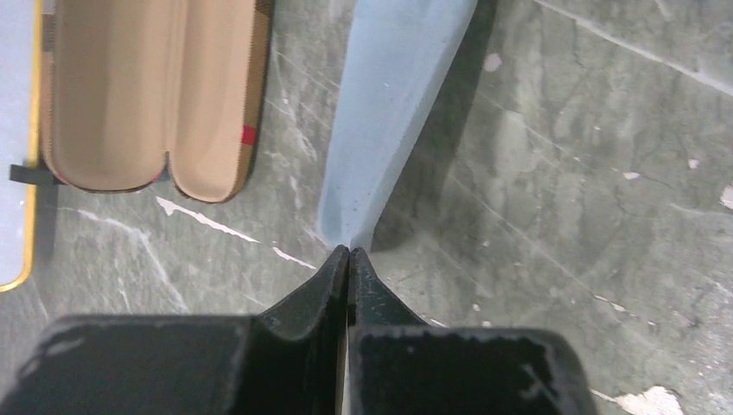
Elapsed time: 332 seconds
Prompt: Looking at this photo, is the spot at column 392, row 104 or the spot at pixel column 630, row 341 farther from where the picture was taken?
Response: The spot at column 392, row 104

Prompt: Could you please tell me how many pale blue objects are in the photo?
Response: One

Prompt: Could you figure out which of the spot at pixel column 513, row 322 and the spot at pixel column 103, row 87 is farther away?
Response: The spot at pixel column 103, row 87

Prompt: the depth at the spot at pixel column 354, row 71?
Response: Around 184 millimeters

Prompt: Let me know the depth of the open plaid case at column 112, row 96.
Response: Around 209 millimeters

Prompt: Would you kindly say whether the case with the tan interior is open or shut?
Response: Open

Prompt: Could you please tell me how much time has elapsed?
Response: The elapsed time is 332 seconds.

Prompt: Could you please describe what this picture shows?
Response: Black gripper fingers point at a long pale blue object on a worn grey surface, with an open tan-lined case and a whitish item with a yellow edge to the left.

